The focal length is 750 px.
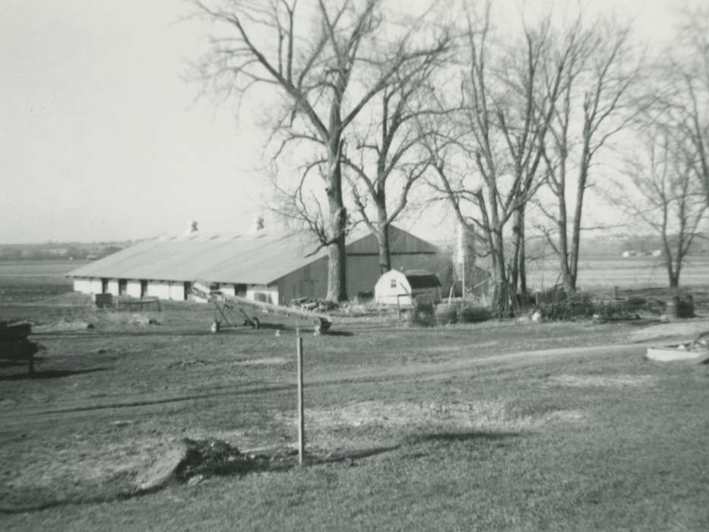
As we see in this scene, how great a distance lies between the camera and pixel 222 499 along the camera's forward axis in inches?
329

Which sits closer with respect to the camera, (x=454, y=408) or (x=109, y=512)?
(x=109, y=512)

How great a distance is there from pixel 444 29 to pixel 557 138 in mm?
9874

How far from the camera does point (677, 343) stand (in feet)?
67.4

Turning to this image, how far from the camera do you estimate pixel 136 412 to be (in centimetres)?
1366

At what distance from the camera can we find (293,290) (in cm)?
4727

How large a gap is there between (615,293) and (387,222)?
510 inches

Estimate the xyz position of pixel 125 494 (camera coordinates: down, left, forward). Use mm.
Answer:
(2694, 2698, 8744)

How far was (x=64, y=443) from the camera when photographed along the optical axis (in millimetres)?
11255

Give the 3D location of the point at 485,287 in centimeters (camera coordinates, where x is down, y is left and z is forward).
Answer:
(135, -816, 4721)

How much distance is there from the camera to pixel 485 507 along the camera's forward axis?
7.67 metres

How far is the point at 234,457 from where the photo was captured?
9.97 meters

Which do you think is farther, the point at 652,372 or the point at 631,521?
the point at 652,372

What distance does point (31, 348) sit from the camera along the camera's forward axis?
61.6ft

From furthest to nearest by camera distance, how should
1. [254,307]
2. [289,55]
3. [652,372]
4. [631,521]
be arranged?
[289,55] → [254,307] → [652,372] → [631,521]

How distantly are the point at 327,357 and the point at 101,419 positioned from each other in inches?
369

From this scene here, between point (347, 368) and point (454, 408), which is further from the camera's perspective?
point (347, 368)

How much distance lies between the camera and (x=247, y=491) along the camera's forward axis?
864 cm

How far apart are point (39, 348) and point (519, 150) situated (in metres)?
23.5

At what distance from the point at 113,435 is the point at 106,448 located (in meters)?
0.79

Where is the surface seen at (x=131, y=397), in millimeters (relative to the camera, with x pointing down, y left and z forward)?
(2712, 4579, 15252)

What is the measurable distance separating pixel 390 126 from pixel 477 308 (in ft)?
45.2

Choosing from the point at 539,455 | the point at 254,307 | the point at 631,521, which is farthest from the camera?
the point at 254,307
